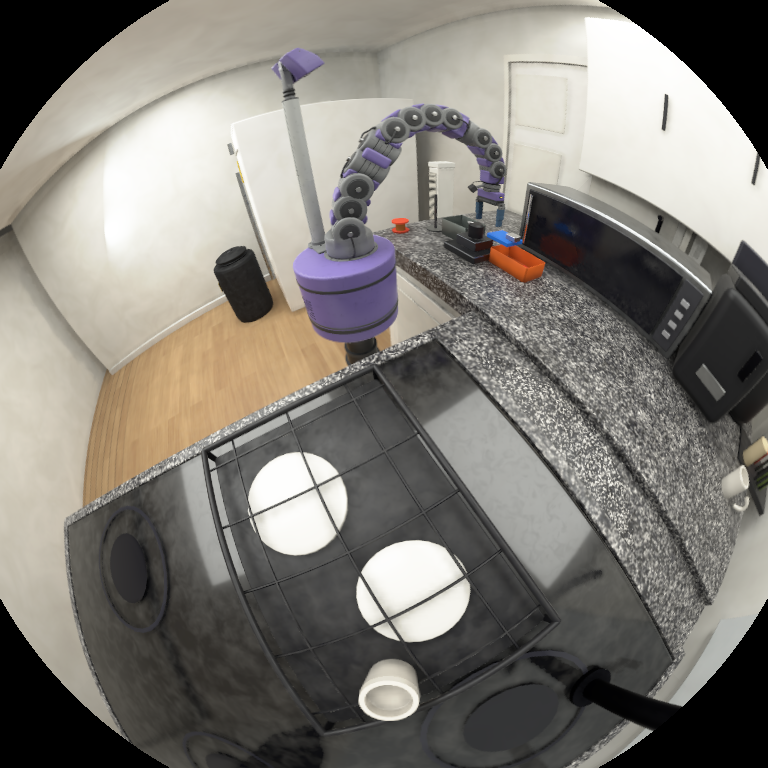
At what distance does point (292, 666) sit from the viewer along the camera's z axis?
0.871ft

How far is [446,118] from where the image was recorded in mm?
479

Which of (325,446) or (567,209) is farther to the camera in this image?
(567,209)

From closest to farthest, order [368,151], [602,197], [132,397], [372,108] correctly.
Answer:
[368,151] → [602,197] → [372,108] → [132,397]

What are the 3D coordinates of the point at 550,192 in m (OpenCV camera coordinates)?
(0.700, -0.806, 0.752)

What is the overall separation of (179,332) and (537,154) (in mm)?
3898

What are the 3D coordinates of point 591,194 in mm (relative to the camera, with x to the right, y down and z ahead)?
(1164, -1063, 883)

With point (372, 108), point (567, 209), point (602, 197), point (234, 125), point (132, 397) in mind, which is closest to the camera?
point (567, 209)

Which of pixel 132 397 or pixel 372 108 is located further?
pixel 132 397

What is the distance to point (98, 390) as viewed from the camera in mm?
2125

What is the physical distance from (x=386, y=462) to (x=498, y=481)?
0.235 m

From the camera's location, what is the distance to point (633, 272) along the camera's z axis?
60.4 cm

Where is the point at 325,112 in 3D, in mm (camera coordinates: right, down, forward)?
(-439, -2036, 1201)

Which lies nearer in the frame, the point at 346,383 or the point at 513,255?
the point at 346,383

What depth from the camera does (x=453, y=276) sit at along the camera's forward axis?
92.0cm

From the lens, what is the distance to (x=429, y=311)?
3.824 feet

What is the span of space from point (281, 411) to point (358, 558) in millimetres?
345

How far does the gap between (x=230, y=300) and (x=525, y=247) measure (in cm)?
248.1

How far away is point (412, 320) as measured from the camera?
135.0 cm

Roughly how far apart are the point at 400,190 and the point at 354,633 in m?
2.803

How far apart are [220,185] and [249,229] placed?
661 millimetres

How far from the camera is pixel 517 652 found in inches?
9.07

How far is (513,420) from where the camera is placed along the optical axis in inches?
21.88
